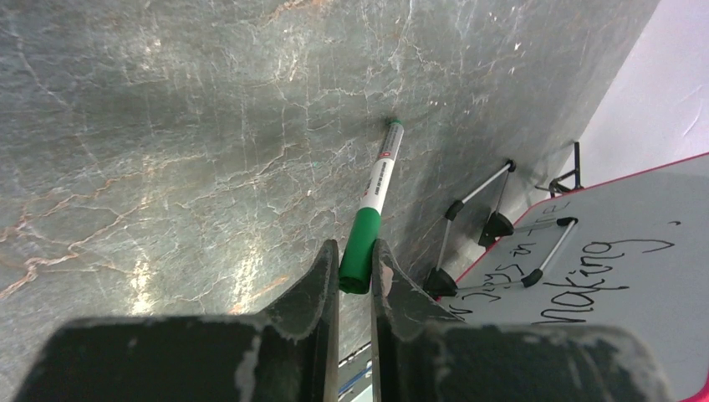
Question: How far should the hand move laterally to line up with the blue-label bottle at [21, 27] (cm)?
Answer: Blue-label bottle not visible.

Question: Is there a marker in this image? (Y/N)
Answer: Y.

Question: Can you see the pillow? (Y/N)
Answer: N.

